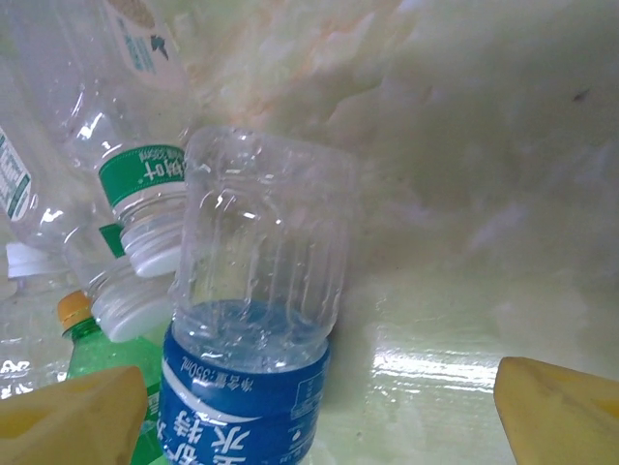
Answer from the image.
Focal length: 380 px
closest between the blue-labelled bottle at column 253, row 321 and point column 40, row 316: the blue-labelled bottle at column 253, row 321
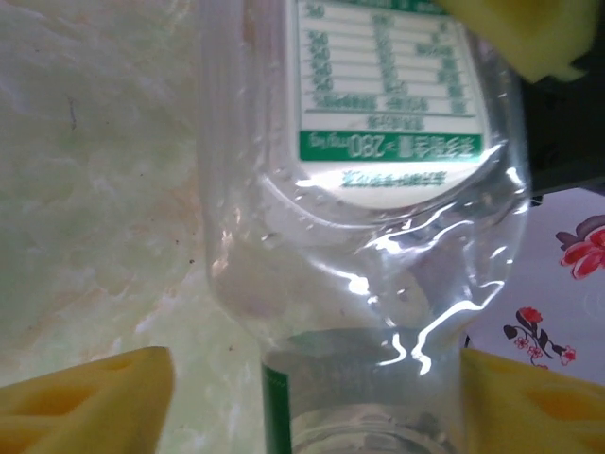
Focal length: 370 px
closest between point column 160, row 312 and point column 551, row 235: point column 160, row 312
